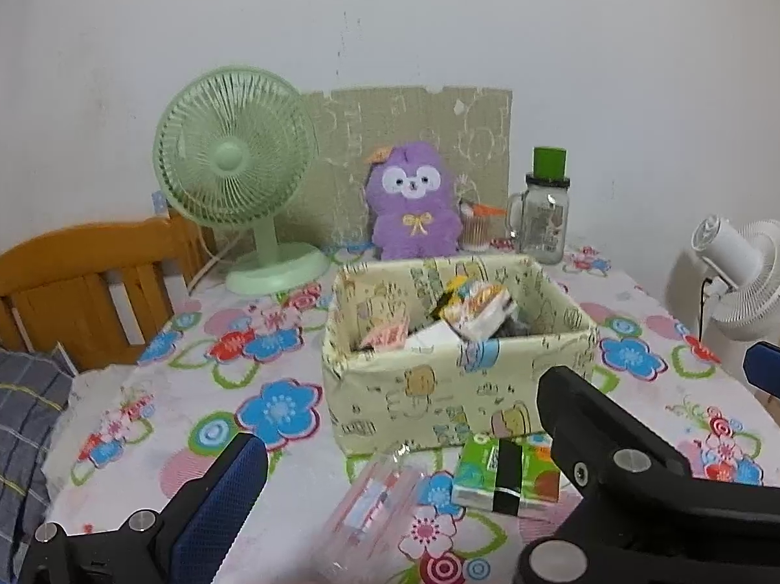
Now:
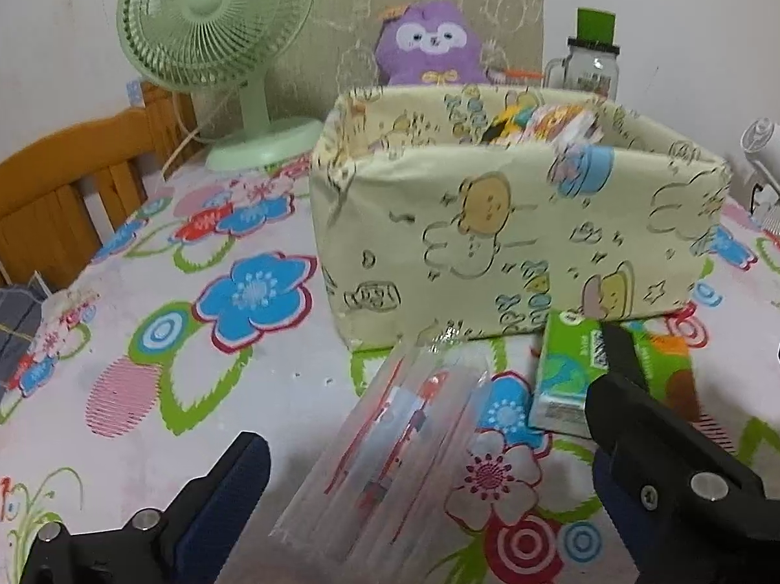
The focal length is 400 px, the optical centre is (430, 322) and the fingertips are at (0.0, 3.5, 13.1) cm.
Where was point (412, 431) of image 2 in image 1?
[379, 503]
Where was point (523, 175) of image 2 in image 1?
[441, 364]
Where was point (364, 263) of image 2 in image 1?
[353, 411]
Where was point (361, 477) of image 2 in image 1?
[350, 527]
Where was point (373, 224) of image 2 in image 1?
[358, 392]
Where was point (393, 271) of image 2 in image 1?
[370, 415]
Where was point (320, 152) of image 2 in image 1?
[328, 349]
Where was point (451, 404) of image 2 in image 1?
[403, 489]
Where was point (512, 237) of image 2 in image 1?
[439, 396]
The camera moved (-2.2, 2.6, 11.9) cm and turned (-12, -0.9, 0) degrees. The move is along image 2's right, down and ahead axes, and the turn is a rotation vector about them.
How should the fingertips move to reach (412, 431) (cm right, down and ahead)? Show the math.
Same point in image 1: (379, 503)
Lens distortion: too large to triangulate
Depth: about 13.7 cm
Right of the camera = (x - centre x) * depth / focal length = (412 - 430) * 13.7 / 400 = -0.6 cm
Down from the camera = (y - centre y) * depth / focal length = (431 - 322) * 13.7 / 400 = 3.7 cm
Offset = (right, down, depth) - fingertips = (-0.6, 3.7, 13.7) - (0.0, 3.5, 13.1) = (-0.6, 0.2, 0.6) cm
Between the fingers? maybe
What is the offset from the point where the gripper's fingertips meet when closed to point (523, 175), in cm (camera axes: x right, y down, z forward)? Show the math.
Same point in image 1: (441, 364)
Lens distortion: too large to triangulate
Depth: about 13.3 cm
Right of the camera: about 3.3 cm
Down from the camera: about -5.3 cm
Offset = (right, down, depth) - fingertips = (3.3, -5.3, 13.3) - (0.0, 3.5, 13.1) = (3.3, -8.8, 0.2) cm
Between the fingers? no
